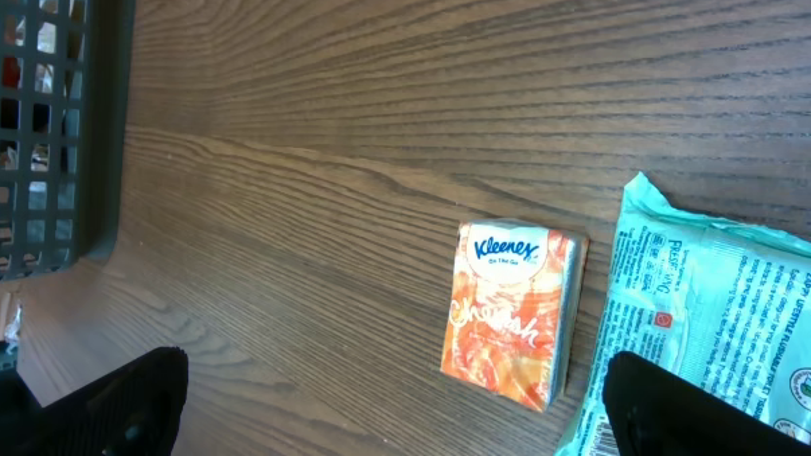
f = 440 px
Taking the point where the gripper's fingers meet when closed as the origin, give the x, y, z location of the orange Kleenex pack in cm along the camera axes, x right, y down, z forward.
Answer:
[5.0, -1.5, 8.5]
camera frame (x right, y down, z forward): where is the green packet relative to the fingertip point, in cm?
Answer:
[10.4, -1.2, 4.5]
